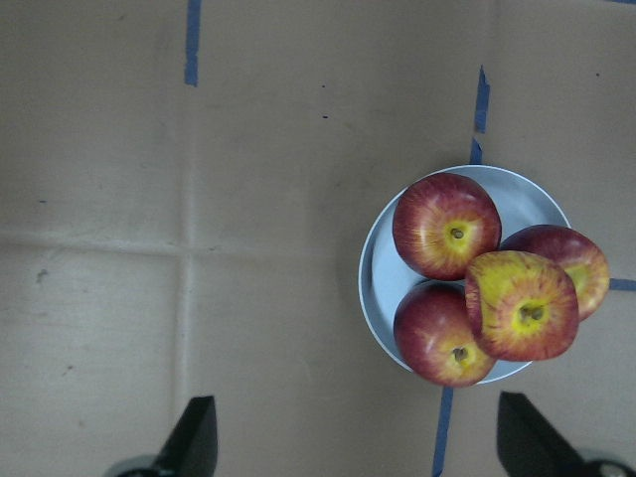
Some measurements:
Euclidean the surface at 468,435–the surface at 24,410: 38.6 cm
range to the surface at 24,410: 39.1 cm
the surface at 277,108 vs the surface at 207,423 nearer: The surface at 207,423
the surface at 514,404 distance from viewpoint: 13.3 cm
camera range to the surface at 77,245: 37.5 cm
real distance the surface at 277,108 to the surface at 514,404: 29.4 cm
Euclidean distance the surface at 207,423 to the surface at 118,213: 28.1 cm
